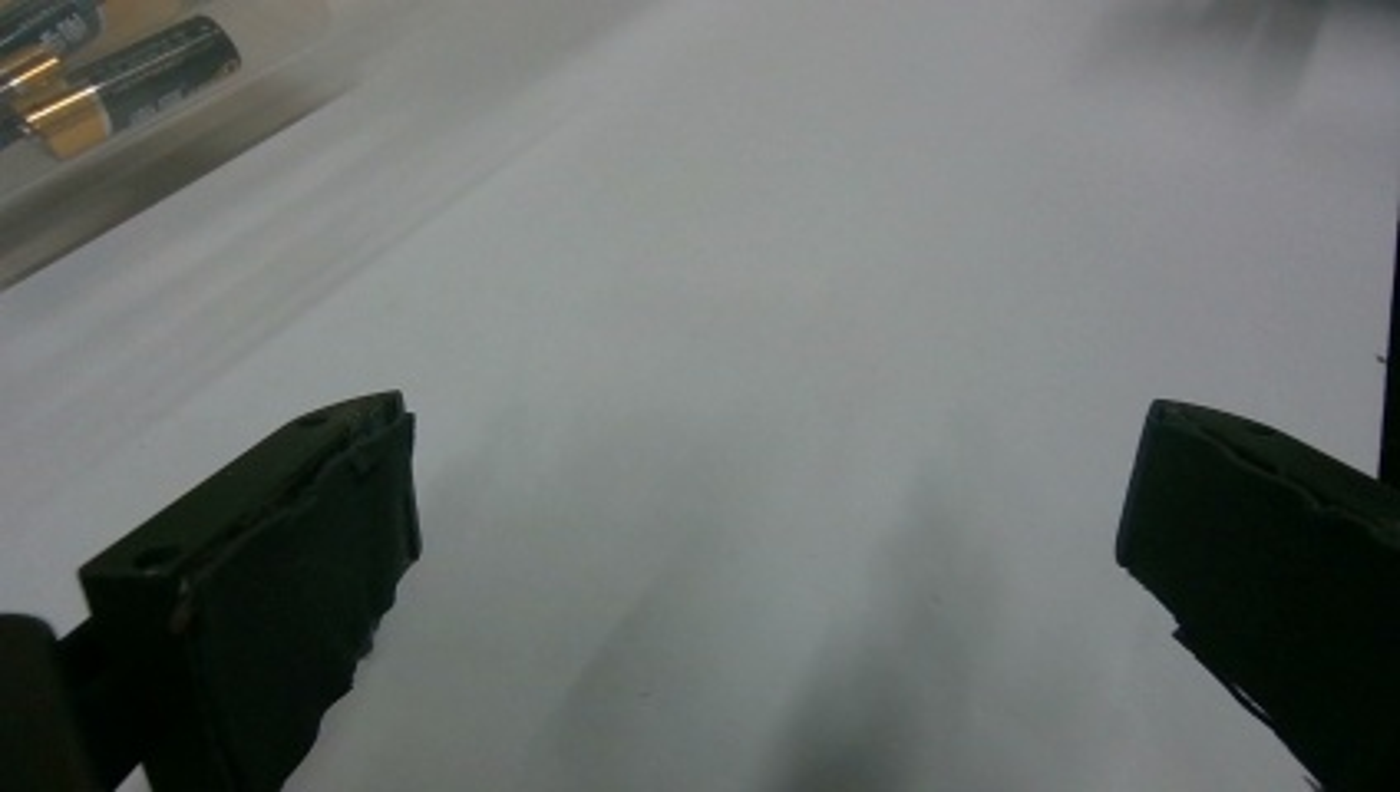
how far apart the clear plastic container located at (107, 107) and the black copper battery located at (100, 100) 0.002 meters
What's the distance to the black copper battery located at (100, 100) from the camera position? 0.162 meters
